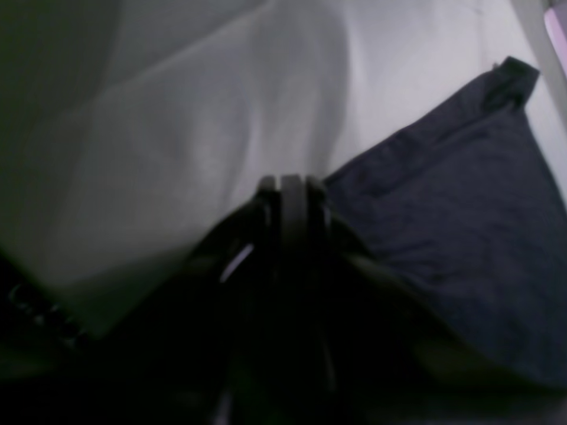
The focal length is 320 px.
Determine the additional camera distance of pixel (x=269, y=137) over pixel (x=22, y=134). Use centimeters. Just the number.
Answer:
7.3
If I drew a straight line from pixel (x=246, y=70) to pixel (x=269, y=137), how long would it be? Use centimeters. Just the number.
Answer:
5.6
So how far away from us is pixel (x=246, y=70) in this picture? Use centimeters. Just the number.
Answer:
25.8
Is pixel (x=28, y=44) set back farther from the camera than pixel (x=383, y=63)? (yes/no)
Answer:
No
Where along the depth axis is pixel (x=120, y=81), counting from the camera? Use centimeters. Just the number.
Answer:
21.5
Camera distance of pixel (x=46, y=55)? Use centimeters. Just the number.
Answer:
19.8
